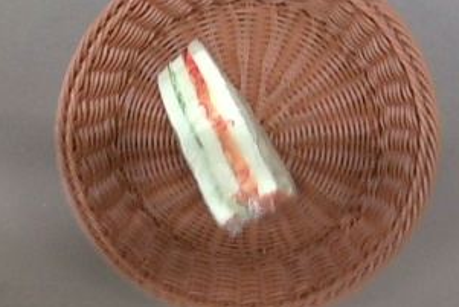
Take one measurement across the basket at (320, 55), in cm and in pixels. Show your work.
Actual size ≈ 29.0 cm
Opposite edges: (57, 133), (436, 133)
Apparent size = 436 - 57 = 379 px
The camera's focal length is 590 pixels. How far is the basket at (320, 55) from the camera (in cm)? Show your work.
Distance from the camera = focal length × actual size / apparent size = 590 × 29.0 / 379 = 45.1 cm
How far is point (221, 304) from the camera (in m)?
0.491
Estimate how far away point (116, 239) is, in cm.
48.4
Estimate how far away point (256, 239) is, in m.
0.516
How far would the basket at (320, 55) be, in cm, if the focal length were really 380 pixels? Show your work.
Distance from the camera = focal length × actual size / apparent size = 380 × 29.0 / 379 = 29.1 cm
